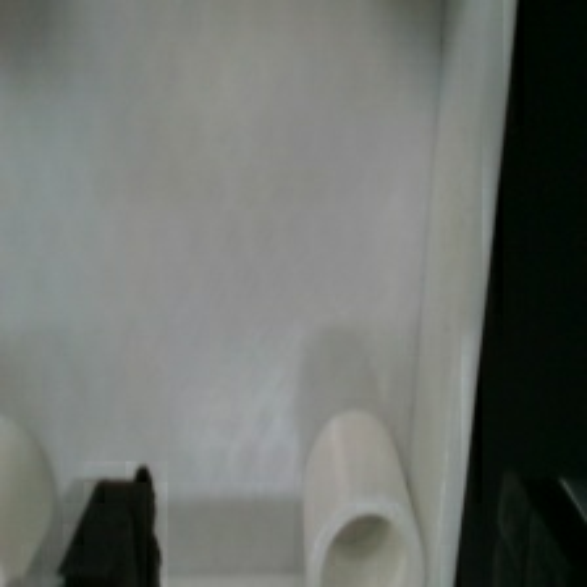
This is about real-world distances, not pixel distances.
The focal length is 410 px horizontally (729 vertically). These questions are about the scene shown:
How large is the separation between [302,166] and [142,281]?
0.05 metres

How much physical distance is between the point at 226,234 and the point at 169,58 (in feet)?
0.10

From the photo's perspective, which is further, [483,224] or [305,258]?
[305,258]

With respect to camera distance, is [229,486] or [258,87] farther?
[229,486]

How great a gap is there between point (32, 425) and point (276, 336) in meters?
0.08

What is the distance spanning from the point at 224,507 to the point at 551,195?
0.12 m

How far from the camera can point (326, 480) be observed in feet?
0.40

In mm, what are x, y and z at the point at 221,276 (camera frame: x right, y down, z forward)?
(-23, -2, 125)

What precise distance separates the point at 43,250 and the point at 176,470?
0.05 m

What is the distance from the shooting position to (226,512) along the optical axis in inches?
5.46

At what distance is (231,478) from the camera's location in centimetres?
13.7

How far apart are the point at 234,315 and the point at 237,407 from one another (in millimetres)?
18

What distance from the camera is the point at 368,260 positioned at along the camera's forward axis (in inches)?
4.97

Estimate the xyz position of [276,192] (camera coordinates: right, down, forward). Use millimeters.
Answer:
(-6, -16, 121)

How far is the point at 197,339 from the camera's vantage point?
0.419ft

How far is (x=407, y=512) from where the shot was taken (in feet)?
0.37

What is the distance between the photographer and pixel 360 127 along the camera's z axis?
0.391 ft

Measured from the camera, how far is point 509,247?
5.17 inches

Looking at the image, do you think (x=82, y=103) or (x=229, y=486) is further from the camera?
(x=229, y=486)

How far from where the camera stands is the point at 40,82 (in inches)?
4.42

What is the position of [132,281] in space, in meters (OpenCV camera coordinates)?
(-0.049, -0.001, 0.123)
